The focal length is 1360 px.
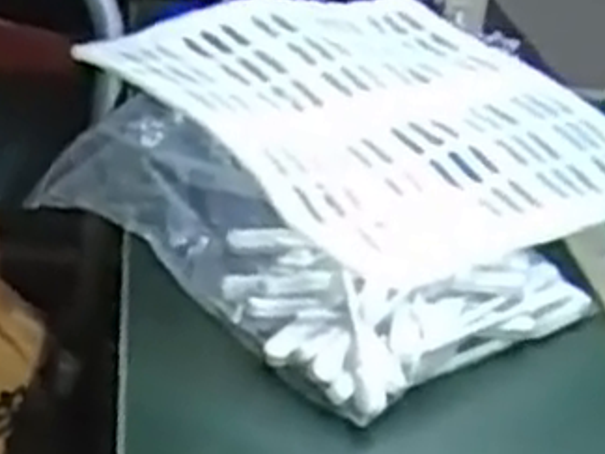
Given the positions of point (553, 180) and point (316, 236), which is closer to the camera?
point (316, 236)

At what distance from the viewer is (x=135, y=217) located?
2.585 ft

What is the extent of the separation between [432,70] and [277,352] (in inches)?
11.73

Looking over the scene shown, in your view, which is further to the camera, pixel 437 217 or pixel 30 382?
pixel 30 382

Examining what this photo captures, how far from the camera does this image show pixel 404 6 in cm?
102.1

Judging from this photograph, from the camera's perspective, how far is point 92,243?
1370 millimetres

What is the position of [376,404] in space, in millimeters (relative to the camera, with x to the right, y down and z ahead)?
(37, 90, 683)

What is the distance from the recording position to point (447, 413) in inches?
28.32

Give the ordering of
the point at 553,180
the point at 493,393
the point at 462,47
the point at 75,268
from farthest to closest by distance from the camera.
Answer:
the point at 75,268 > the point at 462,47 > the point at 553,180 > the point at 493,393

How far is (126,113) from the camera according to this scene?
2.879ft

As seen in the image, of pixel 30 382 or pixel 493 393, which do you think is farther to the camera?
pixel 30 382

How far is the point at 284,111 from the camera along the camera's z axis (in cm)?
85.1

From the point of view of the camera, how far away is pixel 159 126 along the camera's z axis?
85.5cm

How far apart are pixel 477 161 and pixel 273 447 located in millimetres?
247

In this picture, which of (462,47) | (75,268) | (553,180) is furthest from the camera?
(75,268)

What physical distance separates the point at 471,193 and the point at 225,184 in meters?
0.146

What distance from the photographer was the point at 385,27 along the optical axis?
1002mm

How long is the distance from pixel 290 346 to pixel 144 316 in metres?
0.092

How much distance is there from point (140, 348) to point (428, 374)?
15.9cm

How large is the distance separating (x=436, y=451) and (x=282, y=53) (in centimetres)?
32.4

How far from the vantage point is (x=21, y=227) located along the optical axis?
4.657 feet

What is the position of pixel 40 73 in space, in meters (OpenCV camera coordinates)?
(-0.248, -0.144, 1.303)

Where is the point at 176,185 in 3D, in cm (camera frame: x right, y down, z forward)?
(-7.5, -2.4, 81.7)
